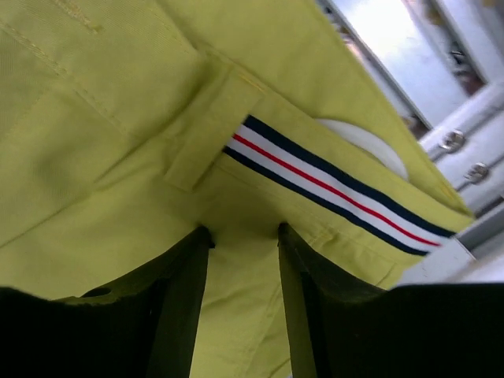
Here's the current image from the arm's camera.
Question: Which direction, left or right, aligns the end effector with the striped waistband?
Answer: Right

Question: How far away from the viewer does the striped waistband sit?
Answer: 13.4 cm

